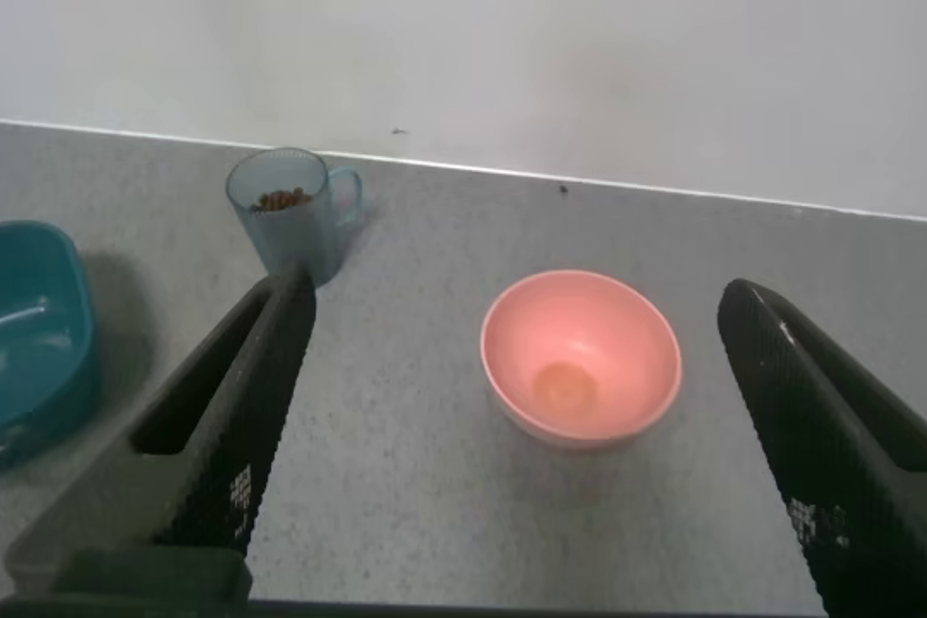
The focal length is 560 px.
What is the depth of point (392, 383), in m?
0.473
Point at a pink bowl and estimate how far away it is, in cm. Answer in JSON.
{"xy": [581, 354], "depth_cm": 47.5}
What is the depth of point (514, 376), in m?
0.452
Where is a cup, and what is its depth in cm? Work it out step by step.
Location: (297, 232)
Opposite edges: (266, 267), (312, 153)
Size in pixels = sqrt((312 - 266)**2 + (267 - 153)**2) = 123 px
True size ~ 11.0 cm
Depth = focal length * true size / size in pixels = 560 * 11.0 / 123 = 50.1 cm
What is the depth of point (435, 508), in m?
0.408
